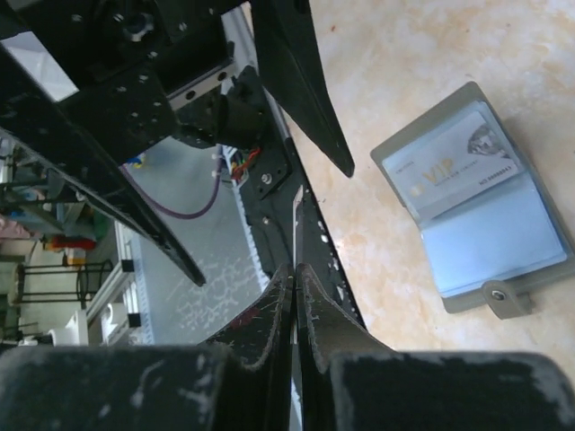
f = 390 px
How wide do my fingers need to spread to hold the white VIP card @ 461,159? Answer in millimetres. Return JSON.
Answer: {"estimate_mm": 60}
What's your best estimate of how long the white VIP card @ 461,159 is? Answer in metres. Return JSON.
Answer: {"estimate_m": 0.093}
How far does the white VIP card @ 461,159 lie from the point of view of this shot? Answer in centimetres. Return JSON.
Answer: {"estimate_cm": 29.6}
